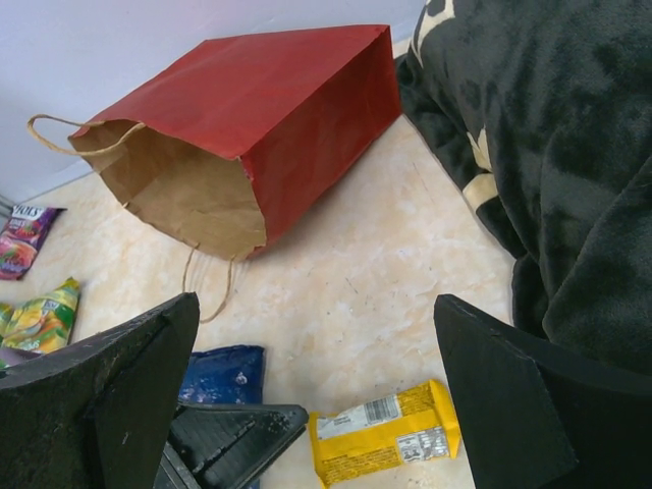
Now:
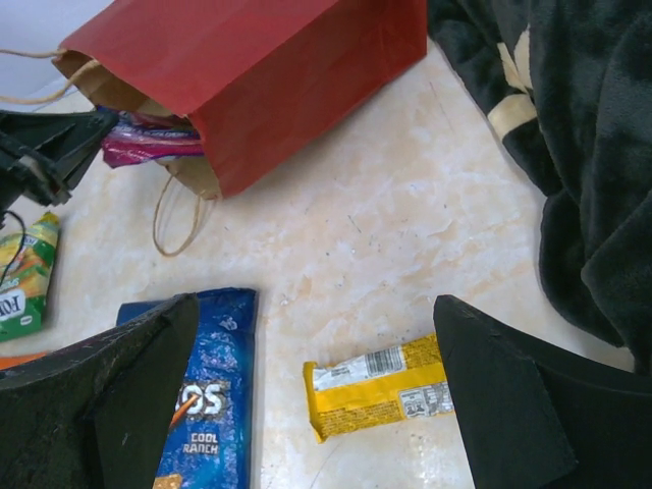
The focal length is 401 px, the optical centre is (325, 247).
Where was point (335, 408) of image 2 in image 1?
[338, 455]
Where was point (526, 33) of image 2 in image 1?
[483, 131]
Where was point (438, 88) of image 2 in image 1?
[420, 167]
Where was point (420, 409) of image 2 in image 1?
[415, 453]
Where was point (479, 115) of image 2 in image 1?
[455, 190]
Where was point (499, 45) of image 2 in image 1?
[468, 134]
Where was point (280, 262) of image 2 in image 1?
[285, 321]
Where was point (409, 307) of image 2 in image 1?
[402, 359]
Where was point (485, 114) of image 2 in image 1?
[460, 190]
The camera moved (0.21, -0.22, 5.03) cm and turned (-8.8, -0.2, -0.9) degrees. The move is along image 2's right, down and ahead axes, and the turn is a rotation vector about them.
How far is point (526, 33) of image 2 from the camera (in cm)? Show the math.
Match in image 1: (483, 131)
Lens distortion: small
With the camera's turn undone = (483, 131) rotated by (8.8, 0.2, 0.9) degrees = (496, 63)
Parallax in x = 496 - 526 = -30 px
Pixels from centre = 496 - 325 = 171 px
Depth = (focal length * move right - pixels from centre * move ahead) / parallax = (401 * 0.21 - 171 * 5.03) / (-30) = (84.21 - 860.13) / (-30) = -775.92 / (-30) = 25.9 cm
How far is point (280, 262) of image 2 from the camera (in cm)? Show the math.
Match in image 1: (285, 321)
Lens distortion: small
With the camera's turn undone = (285, 321) rotated by (8.8, 0.2, 0.9) degrees = (286, 258)
Parallax in x = 286 - 280 = 6 px, too small to triangulate
Depth by eye: about 40.7 cm
